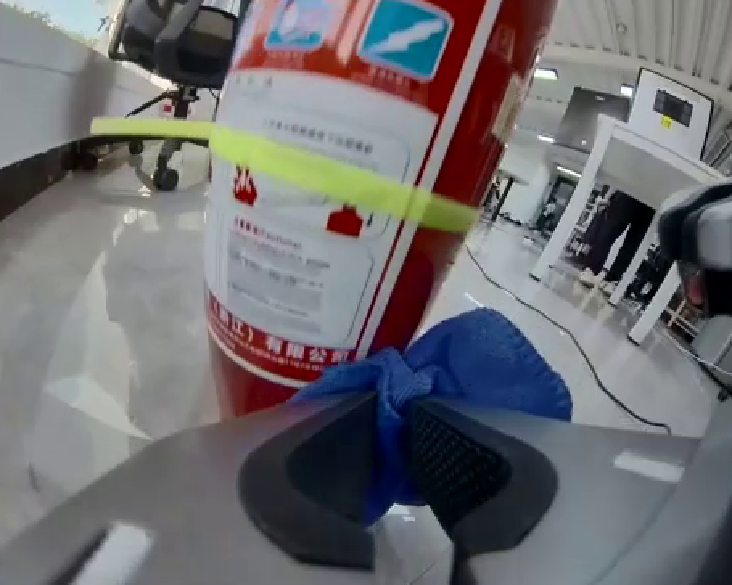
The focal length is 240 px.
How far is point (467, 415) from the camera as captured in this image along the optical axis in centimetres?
7.8

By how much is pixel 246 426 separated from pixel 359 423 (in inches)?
1.72

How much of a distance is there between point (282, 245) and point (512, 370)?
104 millimetres

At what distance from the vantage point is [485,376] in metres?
0.10

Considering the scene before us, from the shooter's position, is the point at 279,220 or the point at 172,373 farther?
the point at 172,373

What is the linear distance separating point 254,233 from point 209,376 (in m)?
0.19

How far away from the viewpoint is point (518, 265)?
3.386ft

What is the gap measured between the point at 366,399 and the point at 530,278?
1062 mm

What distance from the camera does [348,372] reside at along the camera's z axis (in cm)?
10.8

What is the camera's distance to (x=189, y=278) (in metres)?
0.30

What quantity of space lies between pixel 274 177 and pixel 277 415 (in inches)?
3.04

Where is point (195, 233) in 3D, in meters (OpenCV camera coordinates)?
(-0.318, -0.103, 0.397)

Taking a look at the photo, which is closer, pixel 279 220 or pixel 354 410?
pixel 279 220

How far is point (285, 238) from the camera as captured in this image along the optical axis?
70 millimetres

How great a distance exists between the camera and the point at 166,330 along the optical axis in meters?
0.22

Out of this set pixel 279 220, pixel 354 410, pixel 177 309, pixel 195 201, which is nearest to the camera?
pixel 279 220

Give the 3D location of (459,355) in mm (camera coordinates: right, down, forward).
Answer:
(40, 28, 101)

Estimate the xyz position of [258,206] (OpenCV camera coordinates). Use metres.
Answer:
(-0.033, -0.025, 0.067)

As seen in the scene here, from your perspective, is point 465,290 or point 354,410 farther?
point 465,290

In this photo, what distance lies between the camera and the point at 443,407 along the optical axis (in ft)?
0.29

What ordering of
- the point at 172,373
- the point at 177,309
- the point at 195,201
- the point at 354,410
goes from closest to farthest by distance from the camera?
the point at 354,410 → the point at 172,373 → the point at 177,309 → the point at 195,201

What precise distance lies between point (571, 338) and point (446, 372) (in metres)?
0.63

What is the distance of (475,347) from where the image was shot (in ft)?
0.33
